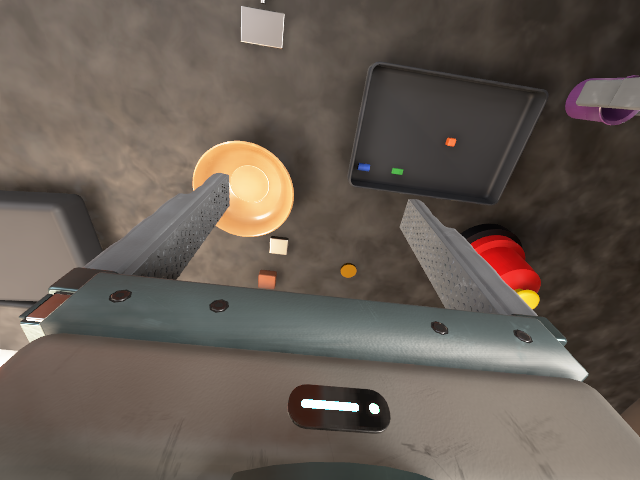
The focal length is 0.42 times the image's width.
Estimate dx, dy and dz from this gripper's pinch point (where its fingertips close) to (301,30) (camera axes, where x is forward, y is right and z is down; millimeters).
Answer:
(125, -21, -220)

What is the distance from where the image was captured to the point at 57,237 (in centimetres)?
40.1

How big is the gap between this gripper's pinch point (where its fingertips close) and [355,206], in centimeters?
24.2

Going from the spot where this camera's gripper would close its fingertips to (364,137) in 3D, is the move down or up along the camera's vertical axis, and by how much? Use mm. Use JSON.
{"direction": "up", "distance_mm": 112}

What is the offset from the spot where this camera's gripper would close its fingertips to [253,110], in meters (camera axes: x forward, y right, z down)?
(0.166, -0.087, -0.144)

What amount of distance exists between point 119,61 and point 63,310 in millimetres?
413

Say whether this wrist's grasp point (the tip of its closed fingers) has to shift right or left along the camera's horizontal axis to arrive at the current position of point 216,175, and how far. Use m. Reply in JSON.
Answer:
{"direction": "left", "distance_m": 0.068}

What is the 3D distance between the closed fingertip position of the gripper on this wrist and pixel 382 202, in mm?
253

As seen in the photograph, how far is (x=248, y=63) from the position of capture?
34.7cm

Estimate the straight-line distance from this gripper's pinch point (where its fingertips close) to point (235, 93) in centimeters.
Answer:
25.0

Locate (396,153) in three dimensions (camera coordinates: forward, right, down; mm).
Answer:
(393, 107, -121)

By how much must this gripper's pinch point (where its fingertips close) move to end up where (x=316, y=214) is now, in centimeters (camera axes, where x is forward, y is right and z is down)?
(24.0, -0.5, -1.3)

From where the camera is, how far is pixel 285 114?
1.231 ft

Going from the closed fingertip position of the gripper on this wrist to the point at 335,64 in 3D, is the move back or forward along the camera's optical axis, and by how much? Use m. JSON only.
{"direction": "forward", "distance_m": 0.142}

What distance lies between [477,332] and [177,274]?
12.1cm

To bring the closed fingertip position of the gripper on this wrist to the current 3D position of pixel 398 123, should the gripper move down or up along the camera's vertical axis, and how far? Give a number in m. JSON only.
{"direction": "up", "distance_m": 0.128}

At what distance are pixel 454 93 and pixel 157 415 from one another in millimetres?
427

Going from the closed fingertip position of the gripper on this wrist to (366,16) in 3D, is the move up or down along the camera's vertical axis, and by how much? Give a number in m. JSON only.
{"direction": "up", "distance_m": 0.231}

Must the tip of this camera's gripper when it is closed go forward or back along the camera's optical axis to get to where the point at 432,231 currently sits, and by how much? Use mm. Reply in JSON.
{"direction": "back", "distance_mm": 44}

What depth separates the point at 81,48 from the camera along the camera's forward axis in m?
0.34
